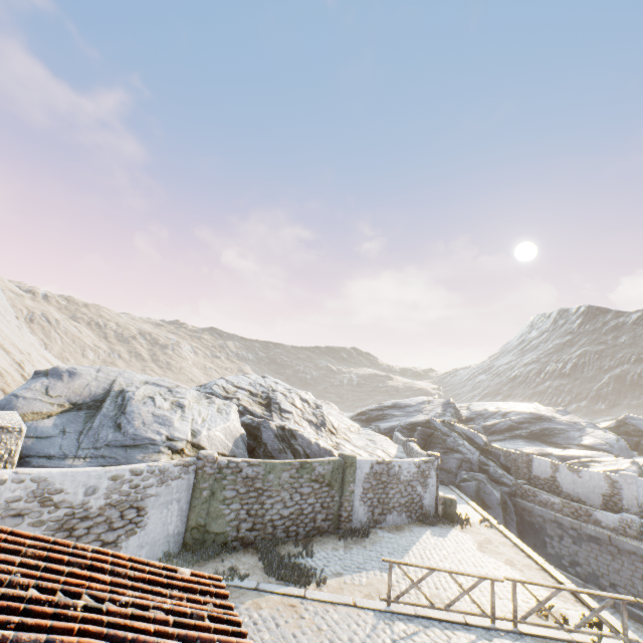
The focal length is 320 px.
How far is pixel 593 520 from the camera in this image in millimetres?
18641

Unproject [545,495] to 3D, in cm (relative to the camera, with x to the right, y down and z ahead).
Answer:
(1481, 1155, 2130)

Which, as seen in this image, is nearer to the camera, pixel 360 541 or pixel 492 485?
pixel 360 541

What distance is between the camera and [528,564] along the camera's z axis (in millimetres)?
12992

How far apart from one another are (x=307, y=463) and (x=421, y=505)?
7.33 m

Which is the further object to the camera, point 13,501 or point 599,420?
point 599,420

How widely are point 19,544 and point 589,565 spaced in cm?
2604

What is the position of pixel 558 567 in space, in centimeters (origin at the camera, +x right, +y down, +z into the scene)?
(1424, 1478, 1934)

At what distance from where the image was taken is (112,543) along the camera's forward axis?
9469 mm

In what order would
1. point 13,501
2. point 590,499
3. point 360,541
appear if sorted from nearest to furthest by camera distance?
point 13,501 < point 360,541 < point 590,499

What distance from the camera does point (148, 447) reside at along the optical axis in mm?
11680

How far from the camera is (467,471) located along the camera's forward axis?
955 inches

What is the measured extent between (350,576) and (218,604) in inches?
339

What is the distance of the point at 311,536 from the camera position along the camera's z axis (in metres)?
13.2

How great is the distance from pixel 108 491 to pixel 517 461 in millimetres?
26817

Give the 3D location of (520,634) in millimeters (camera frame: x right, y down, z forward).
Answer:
(5447, 8548, 8781)

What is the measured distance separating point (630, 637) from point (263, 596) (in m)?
10.1

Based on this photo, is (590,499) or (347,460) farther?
(590,499)

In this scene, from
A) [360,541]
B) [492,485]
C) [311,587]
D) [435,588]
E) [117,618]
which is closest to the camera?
[117,618]

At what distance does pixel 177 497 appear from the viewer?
35.7 ft

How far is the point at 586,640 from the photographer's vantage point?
28.7 ft

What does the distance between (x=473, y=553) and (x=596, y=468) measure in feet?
56.3

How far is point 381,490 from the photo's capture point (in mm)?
15344
